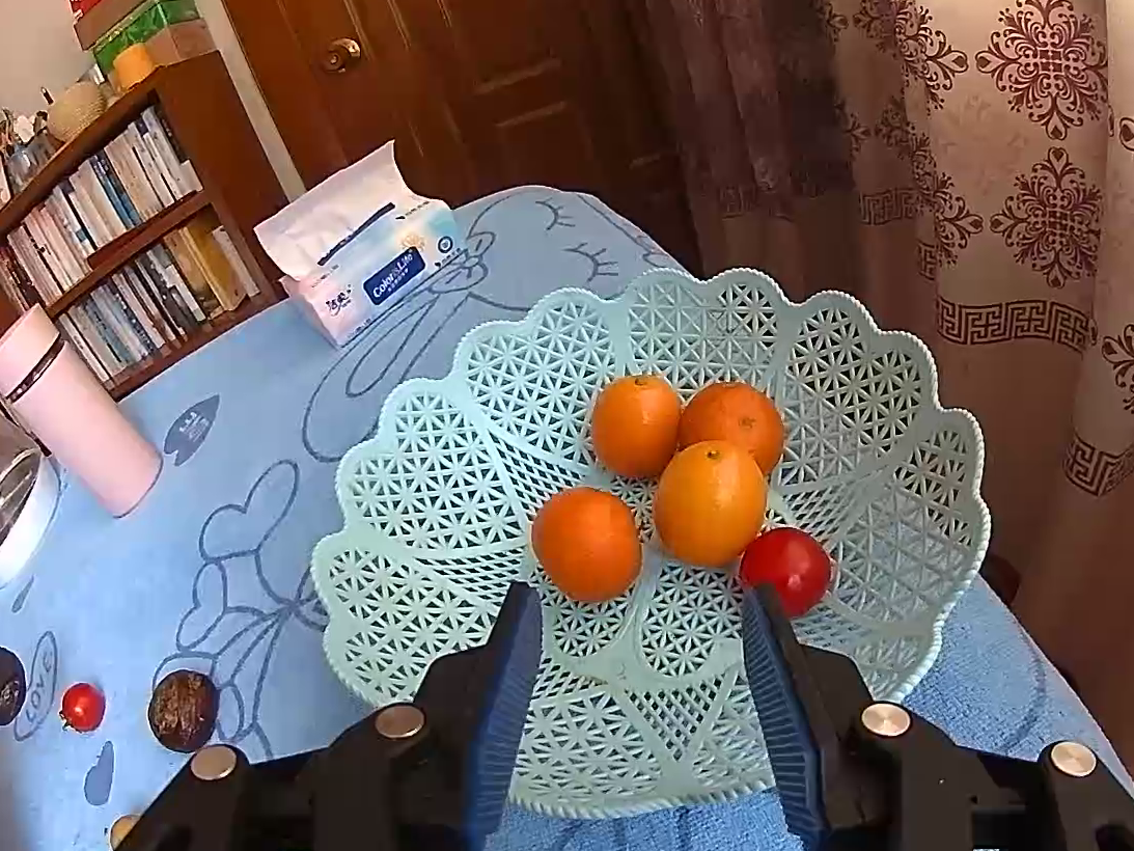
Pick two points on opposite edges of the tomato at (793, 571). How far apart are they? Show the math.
Physical span ≈ 2.8 cm
Edge pixels: (752, 542), (825, 594)
Span in the image = √((825 - 752)² + (594 - 542)²) = 90 px
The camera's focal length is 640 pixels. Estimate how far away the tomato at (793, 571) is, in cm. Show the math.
Distance from the camera = focal length × physical span / span in the image = 640 × 2.8 / 90 = 19.9 cm
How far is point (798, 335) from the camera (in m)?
0.243
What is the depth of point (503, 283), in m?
0.397
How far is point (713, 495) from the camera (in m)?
0.192
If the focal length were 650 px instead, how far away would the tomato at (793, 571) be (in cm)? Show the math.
Distance from the camera = focal length × physical span / span in the image = 650 × 2.8 / 90 = 20.2 cm
